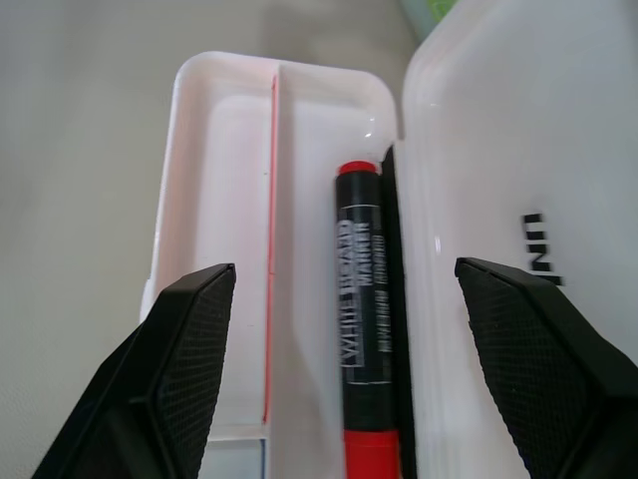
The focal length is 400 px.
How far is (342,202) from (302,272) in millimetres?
30

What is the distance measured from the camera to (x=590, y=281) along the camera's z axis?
8.6cm

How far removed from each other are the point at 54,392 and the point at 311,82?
148mm

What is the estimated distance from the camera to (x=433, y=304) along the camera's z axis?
0.137m

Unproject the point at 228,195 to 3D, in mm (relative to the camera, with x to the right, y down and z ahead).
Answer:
(-32, -16, 150)

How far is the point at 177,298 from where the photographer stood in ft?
0.244

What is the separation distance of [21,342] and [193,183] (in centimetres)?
7.8

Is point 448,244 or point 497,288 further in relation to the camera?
point 448,244

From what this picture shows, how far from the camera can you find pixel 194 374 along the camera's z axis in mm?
71

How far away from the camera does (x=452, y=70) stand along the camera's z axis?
13.9cm

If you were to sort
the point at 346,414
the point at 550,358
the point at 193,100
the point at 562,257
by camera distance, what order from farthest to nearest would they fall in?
the point at 193,100
the point at 346,414
the point at 562,257
the point at 550,358

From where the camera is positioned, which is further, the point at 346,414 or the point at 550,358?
the point at 346,414

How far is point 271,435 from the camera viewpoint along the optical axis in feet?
0.420

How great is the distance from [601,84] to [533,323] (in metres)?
0.058

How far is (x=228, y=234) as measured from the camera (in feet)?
0.476

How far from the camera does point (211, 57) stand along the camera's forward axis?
153mm

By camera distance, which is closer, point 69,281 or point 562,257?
point 562,257

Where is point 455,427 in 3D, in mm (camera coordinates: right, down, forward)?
(44, 60, 123)

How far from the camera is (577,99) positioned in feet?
0.307

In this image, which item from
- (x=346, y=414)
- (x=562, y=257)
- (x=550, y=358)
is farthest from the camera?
(x=346, y=414)

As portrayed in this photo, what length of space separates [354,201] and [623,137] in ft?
0.267

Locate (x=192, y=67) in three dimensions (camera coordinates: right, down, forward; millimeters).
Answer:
(-47, -66, 151)

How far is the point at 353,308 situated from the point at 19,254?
0.117 m
